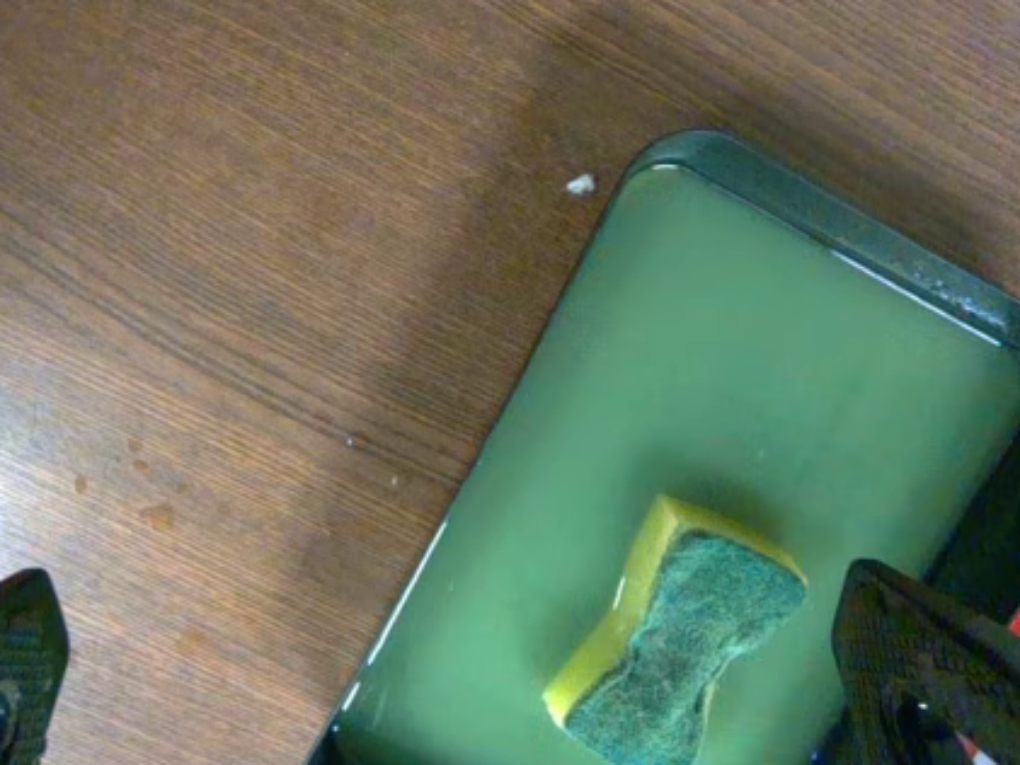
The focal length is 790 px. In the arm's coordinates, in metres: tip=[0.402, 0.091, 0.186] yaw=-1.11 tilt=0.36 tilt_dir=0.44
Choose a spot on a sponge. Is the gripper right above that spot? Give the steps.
Sponge: pixel (713, 587)
Where the gripper would land: (448, 373)
Offset right in the picture ~ 0.091 m
Offset up in the picture ~ -0.069 m
Picture right, in the arm's axes = (cos(yaw), sin(yaw)) = (cos(-1.11), sin(-1.11)) = (0.445, -0.896)
Picture up, in the arm's axes = (-sin(yaw), cos(yaw)) = (0.896, 0.445)
Move = offset right * picture right + offset up * picture up = 0.091 * (0.445, -0.896) + (-0.069) * (0.896, 0.445) = (-0.021, -0.112) m
Target = tip + move = (0.402, 0.091) + (-0.021, -0.112) = (0.381, -0.021) m
Length of the move = sqrt((-0.021)**2 + (-0.112)**2) = 0.114 m
Lined up (within 0.02 m)? 0.114 >= 0.02, so no
